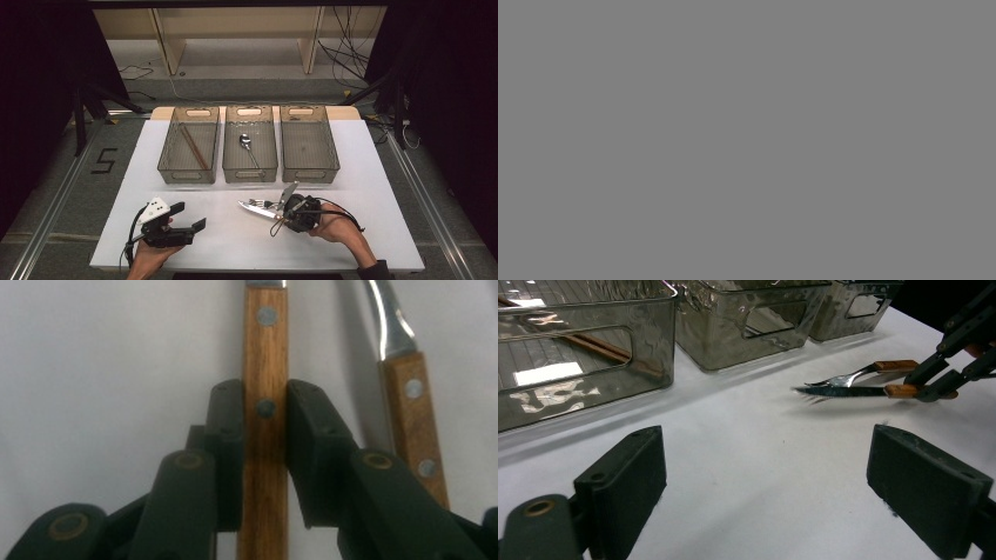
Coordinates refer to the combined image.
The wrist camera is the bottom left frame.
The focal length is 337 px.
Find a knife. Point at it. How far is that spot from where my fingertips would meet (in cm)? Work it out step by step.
Where the fingertips would meet: at (261, 403), depth ≈ 11.2 cm
Knife: at (264, 353), depth ≈ 9.1 cm
Forward = object depth − fingertip depth = 9.1 − 11.2 = -2.1 cm
Right of the fingertips ≈ -0.1 cm
Down from the fingertips ≈ -1.5 cm
Straight-line distance = √(forward² + right² + down²) = √((-2.1)² + (-0.1)² + (-1.5)²) = 2.6 cm
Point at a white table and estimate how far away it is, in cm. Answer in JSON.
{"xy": [62, 314], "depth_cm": 11.6}
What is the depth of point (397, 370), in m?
0.105
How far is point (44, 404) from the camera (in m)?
0.115
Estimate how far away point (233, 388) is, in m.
0.094
